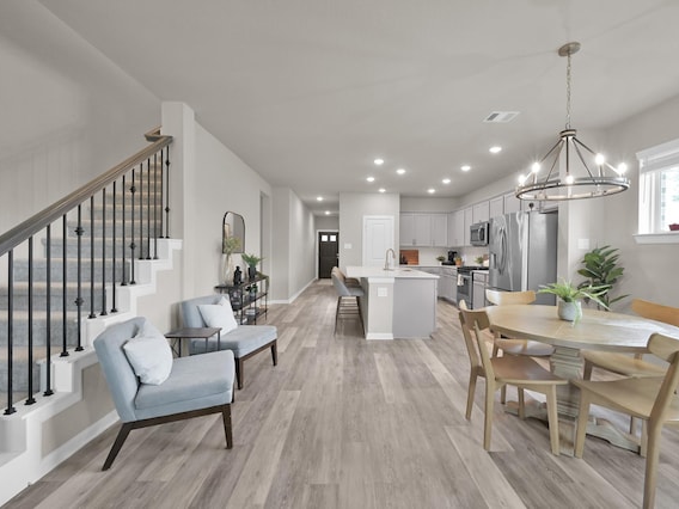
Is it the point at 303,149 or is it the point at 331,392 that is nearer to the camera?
the point at 331,392

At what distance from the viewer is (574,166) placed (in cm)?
407

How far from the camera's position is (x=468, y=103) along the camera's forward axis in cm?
323

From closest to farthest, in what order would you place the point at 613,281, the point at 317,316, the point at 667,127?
the point at 667,127
the point at 613,281
the point at 317,316

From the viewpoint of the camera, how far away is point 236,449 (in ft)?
6.65

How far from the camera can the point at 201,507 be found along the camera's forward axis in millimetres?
1569

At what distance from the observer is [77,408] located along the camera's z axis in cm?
198

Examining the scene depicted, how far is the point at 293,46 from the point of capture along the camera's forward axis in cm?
233

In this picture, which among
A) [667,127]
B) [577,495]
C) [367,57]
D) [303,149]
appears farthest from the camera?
[303,149]

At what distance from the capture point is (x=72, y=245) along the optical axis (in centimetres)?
292

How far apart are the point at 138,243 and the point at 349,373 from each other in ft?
8.44

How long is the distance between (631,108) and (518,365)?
3.12m

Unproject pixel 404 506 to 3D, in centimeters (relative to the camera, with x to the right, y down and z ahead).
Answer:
(32, 125, 159)

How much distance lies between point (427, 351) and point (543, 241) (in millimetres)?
2235

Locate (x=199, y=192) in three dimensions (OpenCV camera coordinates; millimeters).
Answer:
(-1701, -744, 3826)

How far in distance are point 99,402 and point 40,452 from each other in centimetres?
47

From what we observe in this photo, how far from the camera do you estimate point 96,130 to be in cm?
351

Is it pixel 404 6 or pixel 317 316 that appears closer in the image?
pixel 404 6

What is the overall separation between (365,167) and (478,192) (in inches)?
128

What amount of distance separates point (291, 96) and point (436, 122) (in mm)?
1721

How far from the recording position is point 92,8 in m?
1.98

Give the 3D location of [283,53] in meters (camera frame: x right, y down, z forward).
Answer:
(-0.42, -1.53, 2.42)

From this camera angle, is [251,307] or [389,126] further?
[251,307]
